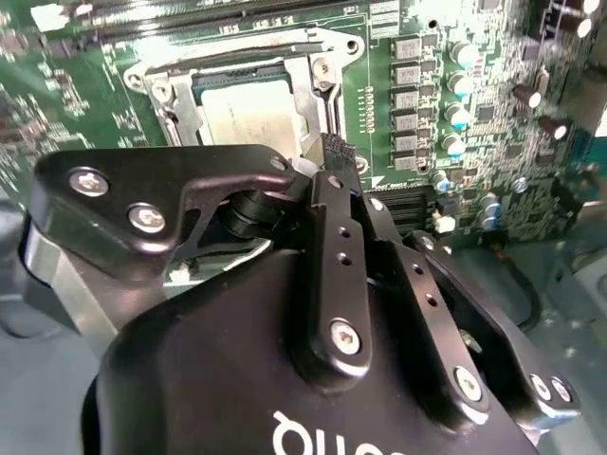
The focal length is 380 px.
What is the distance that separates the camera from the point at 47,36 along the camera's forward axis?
15.5 centimetres

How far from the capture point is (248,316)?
0.233 ft

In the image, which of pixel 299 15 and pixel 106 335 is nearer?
pixel 106 335

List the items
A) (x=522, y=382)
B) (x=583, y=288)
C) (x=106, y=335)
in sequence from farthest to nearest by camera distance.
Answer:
(x=583, y=288)
(x=522, y=382)
(x=106, y=335)

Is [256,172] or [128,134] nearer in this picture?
[256,172]

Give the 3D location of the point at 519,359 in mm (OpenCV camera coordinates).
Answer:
(55, 34, 93)

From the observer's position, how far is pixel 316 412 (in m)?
0.061

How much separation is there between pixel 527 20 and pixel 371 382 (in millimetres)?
157

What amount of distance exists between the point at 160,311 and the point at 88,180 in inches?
1.21

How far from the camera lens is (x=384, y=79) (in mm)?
164

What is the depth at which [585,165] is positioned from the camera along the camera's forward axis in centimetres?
18.5

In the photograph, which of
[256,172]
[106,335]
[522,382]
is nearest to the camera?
[106,335]

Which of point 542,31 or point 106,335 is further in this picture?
point 542,31

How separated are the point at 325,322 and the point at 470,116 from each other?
0.481 ft

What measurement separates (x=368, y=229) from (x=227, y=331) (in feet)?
0.214

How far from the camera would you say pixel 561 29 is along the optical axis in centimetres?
14.3

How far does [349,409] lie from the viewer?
0.212 ft

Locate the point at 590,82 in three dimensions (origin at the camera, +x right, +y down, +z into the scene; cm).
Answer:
(11.6, -5.8, 15.0)

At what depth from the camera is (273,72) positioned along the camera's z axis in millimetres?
159

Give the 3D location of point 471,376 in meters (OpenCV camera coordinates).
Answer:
(0.034, 0.030, 0.075)

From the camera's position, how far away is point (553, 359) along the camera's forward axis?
167 mm

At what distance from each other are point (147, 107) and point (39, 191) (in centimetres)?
11.9

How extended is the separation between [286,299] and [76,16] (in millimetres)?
140
